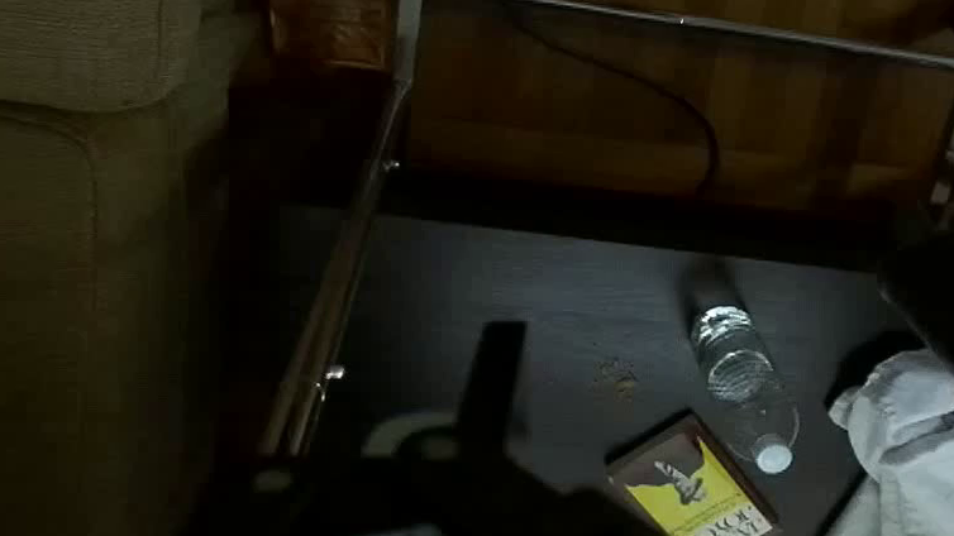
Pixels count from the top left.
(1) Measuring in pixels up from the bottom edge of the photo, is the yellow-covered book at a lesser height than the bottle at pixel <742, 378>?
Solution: yes
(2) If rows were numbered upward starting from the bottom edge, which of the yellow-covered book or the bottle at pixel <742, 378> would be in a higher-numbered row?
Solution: the bottle
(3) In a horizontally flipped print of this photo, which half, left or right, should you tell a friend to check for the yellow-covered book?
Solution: left
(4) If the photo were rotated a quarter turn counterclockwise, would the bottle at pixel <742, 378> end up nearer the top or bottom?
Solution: top
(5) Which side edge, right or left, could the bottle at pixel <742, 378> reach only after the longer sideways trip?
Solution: left
